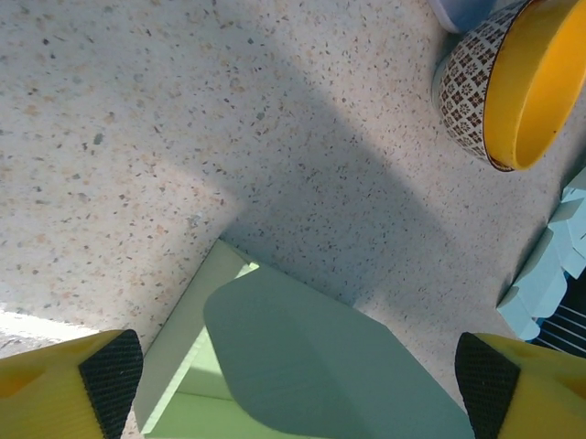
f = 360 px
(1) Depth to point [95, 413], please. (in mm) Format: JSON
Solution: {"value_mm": 75}
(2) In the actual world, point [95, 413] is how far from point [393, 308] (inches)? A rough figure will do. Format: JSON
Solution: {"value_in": 12}
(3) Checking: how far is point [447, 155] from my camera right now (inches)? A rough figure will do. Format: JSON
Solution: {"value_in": 12}
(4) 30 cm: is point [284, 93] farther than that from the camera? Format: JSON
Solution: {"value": false}
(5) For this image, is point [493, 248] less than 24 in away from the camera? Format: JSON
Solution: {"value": true}
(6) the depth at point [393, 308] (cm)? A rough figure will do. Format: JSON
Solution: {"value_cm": 35}
